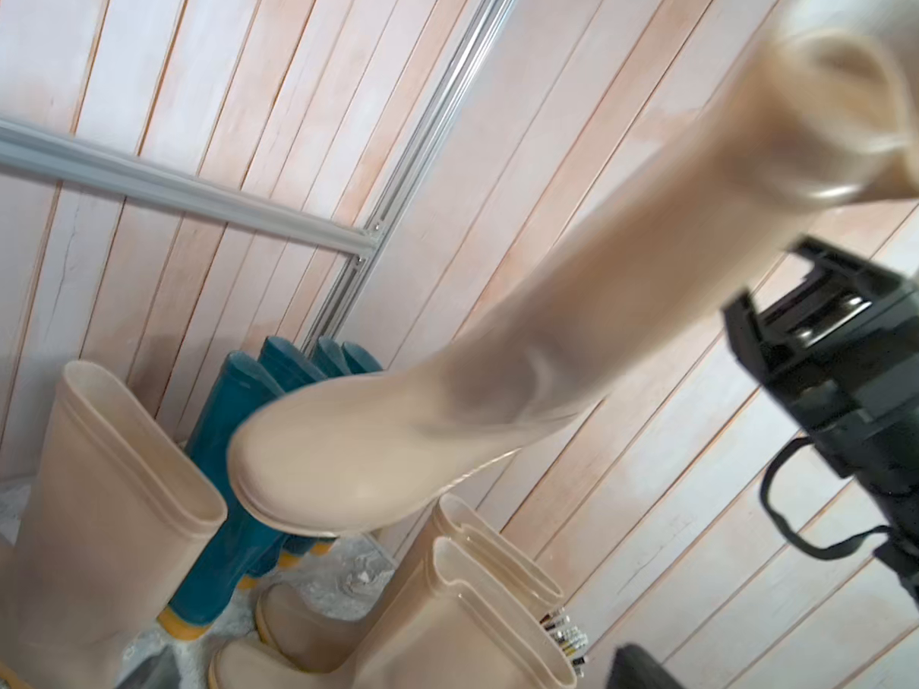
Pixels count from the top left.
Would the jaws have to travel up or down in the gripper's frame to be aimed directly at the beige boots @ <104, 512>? It's down.
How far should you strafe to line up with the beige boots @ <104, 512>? Probably 7.8 inches left.
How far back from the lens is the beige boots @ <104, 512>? The depth is 13.8 inches.
